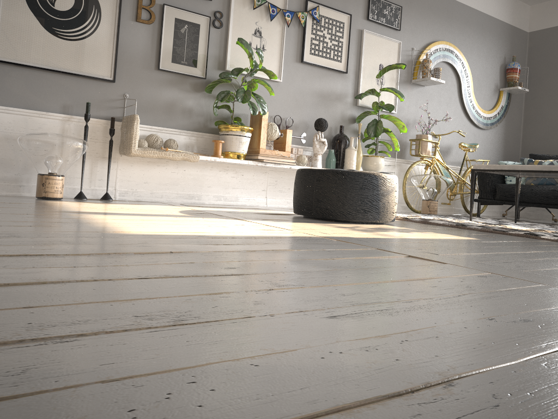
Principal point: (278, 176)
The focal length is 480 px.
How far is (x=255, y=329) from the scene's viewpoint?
0.73 metres

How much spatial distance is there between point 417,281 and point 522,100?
6524 mm

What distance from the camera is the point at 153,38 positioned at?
382 cm

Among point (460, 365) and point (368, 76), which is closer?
point (460, 365)

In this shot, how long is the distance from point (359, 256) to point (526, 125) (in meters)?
6.16

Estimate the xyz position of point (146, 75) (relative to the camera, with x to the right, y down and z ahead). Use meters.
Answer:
(-1.04, -0.79, 3.80)

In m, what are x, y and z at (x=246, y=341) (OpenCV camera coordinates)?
(-0.05, 0.23, 0.67)

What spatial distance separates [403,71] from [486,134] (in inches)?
68.9

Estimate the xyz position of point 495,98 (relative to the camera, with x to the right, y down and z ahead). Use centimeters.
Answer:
(289, -104, 644)

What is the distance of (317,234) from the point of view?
2.21 m

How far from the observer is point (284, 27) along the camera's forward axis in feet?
14.7

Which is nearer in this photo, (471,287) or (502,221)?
(471,287)

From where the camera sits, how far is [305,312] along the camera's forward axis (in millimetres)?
848

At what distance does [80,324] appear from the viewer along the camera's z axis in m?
0.69

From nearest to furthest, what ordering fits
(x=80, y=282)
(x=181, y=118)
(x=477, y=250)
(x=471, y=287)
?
(x=80, y=282) < (x=471, y=287) < (x=477, y=250) < (x=181, y=118)

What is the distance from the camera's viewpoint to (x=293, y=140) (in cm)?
461

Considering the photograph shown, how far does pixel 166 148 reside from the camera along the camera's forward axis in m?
3.57

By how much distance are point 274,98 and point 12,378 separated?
4.09m

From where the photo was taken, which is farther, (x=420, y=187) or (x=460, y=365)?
(x=420, y=187)

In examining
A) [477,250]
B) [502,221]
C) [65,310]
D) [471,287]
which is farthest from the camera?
[502,221]

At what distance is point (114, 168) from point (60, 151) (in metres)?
0.64

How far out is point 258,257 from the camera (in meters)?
1.41

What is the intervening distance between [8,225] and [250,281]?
111 centimetres
